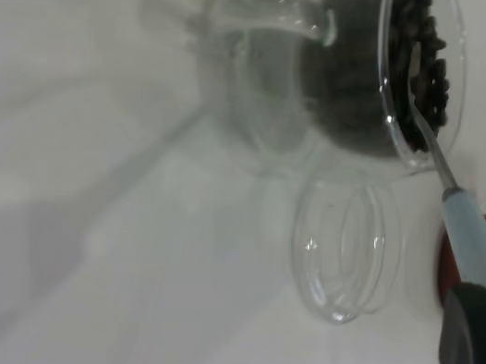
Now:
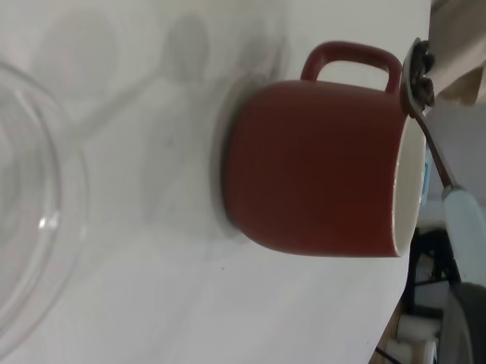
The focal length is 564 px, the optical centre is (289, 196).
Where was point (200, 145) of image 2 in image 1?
[430, 247]
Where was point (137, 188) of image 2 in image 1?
[402, 263]
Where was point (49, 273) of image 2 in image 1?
[368, 294]
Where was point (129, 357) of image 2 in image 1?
out of view
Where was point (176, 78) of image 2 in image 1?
[422, 205]
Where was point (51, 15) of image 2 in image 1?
[383, 168]
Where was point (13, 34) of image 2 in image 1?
[371, 175]
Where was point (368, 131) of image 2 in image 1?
out of view
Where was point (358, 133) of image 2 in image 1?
out of view
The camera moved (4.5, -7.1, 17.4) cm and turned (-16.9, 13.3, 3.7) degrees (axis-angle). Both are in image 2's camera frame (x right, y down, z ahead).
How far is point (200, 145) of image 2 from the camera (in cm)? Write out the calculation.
Match in image 1: (430, 247)
Lens distortion: small
Without the rotation = (430, 247) rotated by (16.9, -13.3, -3.7) degrees = (294, 74)
Parallax in x = 294 - 200 = 94 px
Pixels from centre = 294 - 289 = 5 px
Depth = (focal length * move right - pixels from centre * move ahead) / parallax = (564 * 4.5 - 5 * 17.4) / 94 = (2538 - 87) / 94 = 2451 / 94 = 26.1 cm
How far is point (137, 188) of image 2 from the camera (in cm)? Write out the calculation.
Match in image 1: (402, 263)
Lens distortion: small
Without the rotation = (402, 263) rotated by (16.9, -13.3, -3.7) degrees = (268, 92)
Parallax in x = 268 - 137 = 131 px
Pixels from centre = 268 - 289 = -21 px
Depth = (focal length * move right - pixels from centre * move ahead) / parallax = (564 * 4.5 - (-21) * 17.4) / 131 = (2538 - (-365.4)) / 131 = 2903.4 / 131 = 22.2 cm
